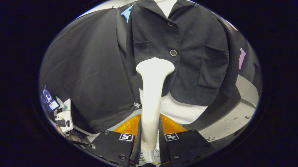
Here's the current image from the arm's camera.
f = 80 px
depth diff the short black buttoned jacket near column 186, row 58 - the cream plastic garment steamer near column 152, row 93 = 0.053 m.
depth of the white shirt near column 179, row 111 = 0.268 m.
straight-line distance the cream plastic garment steamer near column 152, row 93 to the white shirt near column 179, row 111 = 0.209 m.
sensor-to-point at column 98, row 74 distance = 0.715 m.
the point at column 188, row 40 depth (from camera) = 0.155 m.
the point at column 116, row 91 vs the point at column 129, row 117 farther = The point at column 129, row 117.
